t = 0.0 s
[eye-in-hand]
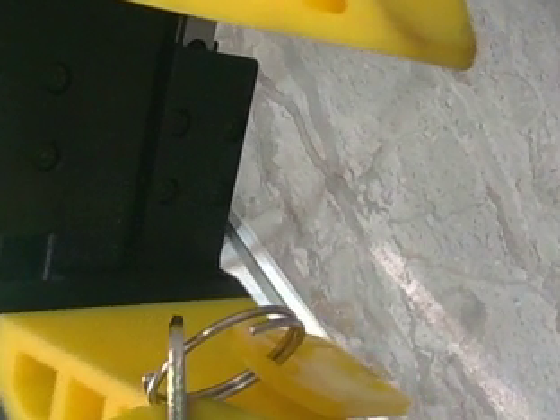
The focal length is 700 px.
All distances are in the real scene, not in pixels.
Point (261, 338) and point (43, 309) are 4.1 cm apart.
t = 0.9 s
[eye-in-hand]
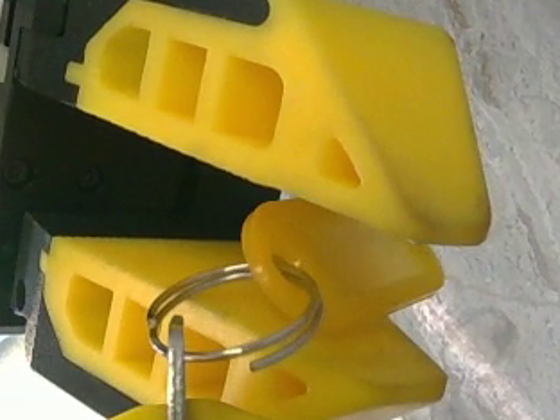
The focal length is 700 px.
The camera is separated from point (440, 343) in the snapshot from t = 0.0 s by 40.3 cm.
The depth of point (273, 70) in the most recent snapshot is 9.7 cm.
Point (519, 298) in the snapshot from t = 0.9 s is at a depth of 39.7 cm.
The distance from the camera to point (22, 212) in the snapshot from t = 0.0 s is 13.7 cm.
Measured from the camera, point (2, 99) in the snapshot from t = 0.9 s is 13.2 cm away.
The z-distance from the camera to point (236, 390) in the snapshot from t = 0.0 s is 11.2 cm.
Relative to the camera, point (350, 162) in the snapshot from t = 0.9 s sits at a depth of 8.9 cm.
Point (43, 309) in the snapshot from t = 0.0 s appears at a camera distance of 12.7 cm.
